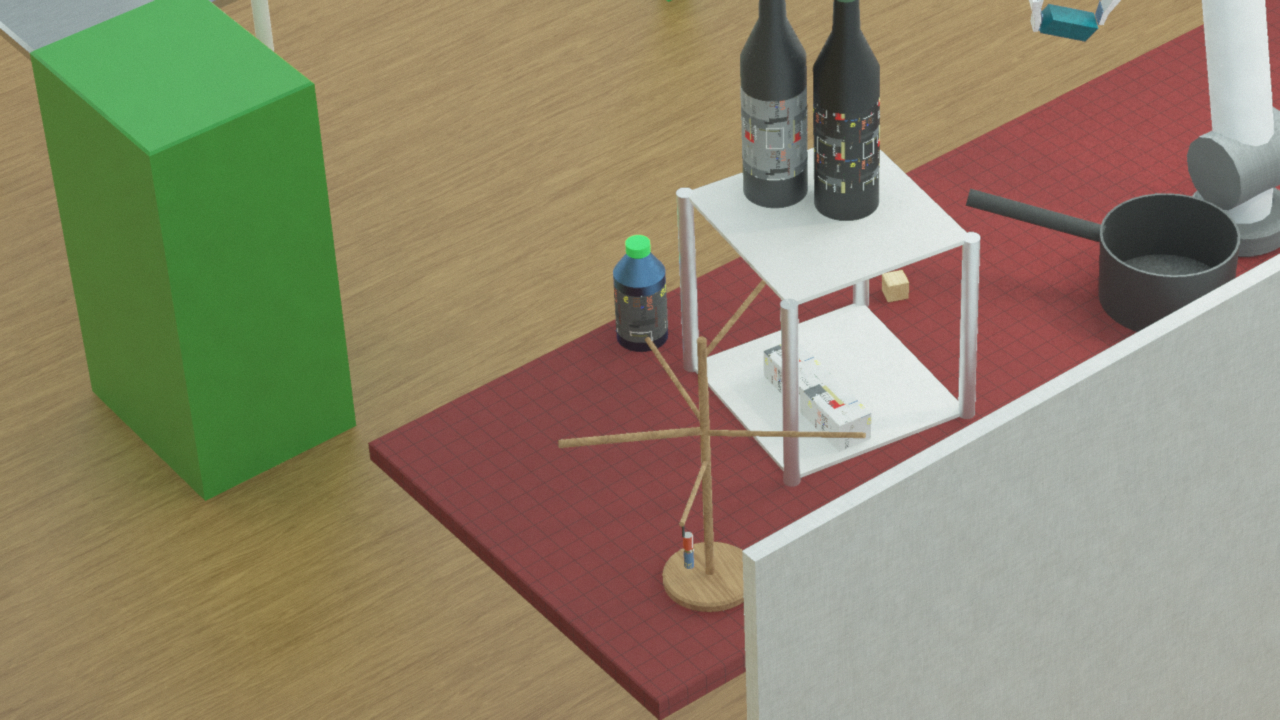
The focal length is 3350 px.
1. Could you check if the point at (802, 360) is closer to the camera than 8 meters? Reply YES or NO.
YES
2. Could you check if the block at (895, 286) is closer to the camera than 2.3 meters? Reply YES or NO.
NO
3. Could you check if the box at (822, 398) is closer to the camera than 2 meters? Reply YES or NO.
NO
